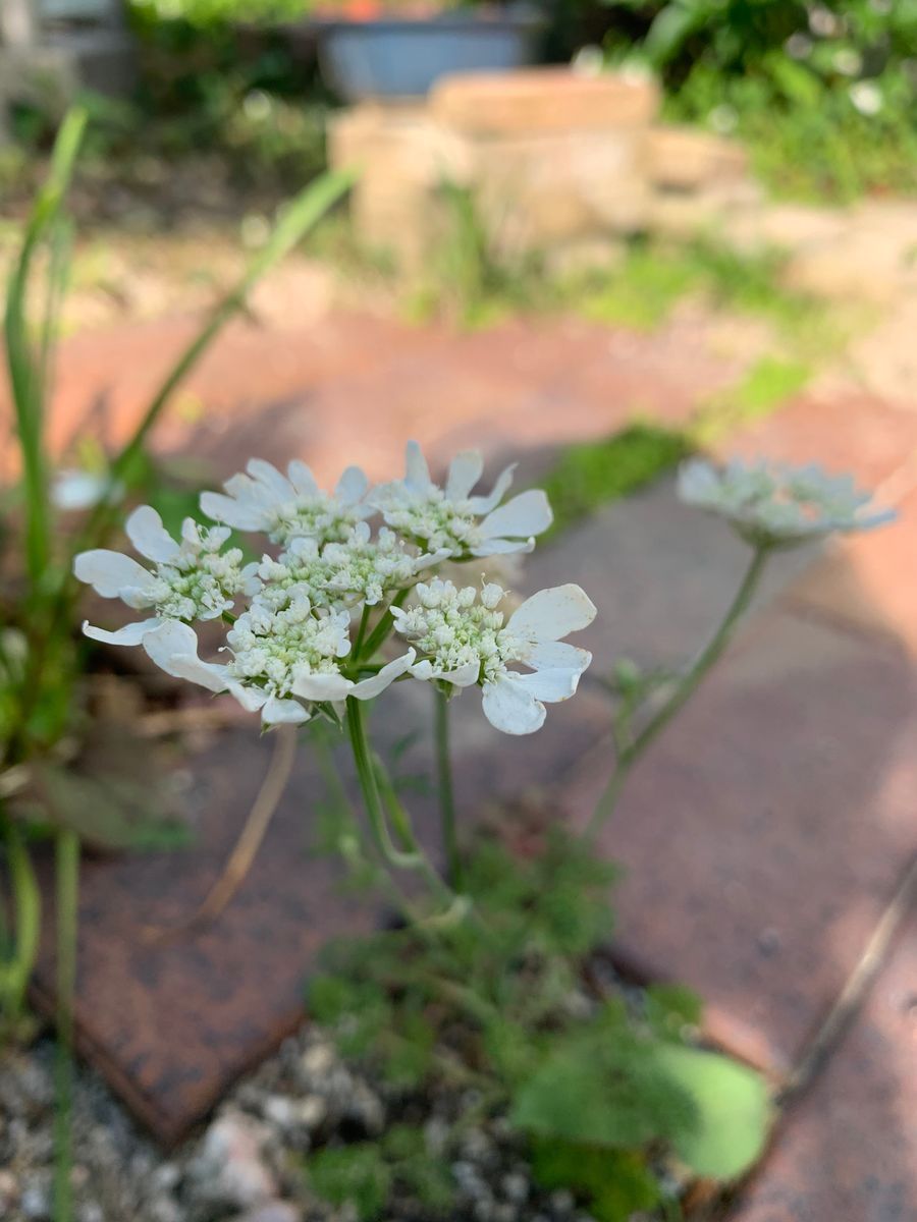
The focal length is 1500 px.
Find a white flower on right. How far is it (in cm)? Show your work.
Pixel: (778, 500)
Edge pixels: (679, 485), (894, 517)
Size in the image = √((894 − 679)² + (517 − 485)²) = 217 px
Actual size ≈ 5.1 cm
Distance from the camera = focal length × actual size ÷ size in the image = 1500 × 5.1 ÷ 217 = 35.3 cm
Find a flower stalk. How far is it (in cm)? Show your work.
Pixel: (679, 691)
Edge pixels: (583, 836), (771, 548)
Size in the image = √((771 − 583)² + (836 − 548)²) = 344 px
Actual size ≈ 8.3 cm
Distance from the camera = focal length × actual size ÷ size in the image = 1500 × 8.3 ÷ 344 = 36.2 cm
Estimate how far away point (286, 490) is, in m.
0.302
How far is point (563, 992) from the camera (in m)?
0.394
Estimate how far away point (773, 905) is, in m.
0.414
